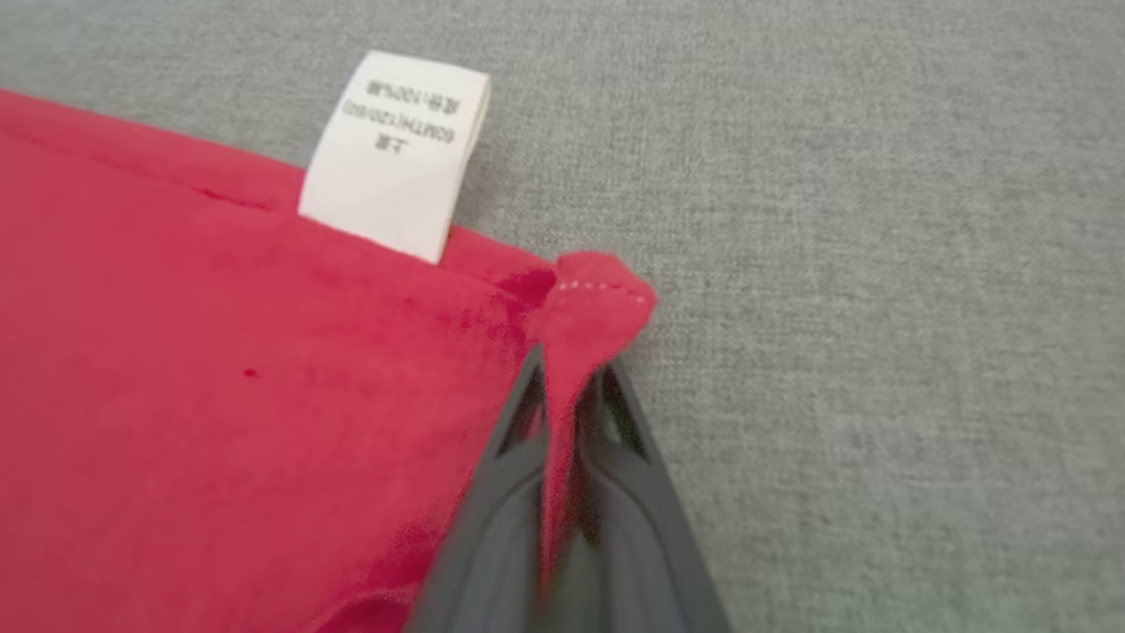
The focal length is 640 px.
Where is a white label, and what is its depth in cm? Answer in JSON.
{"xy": [396, 153], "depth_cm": 10.5}
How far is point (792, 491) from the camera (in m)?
0.087
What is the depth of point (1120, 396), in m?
0.093
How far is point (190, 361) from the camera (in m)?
0.096
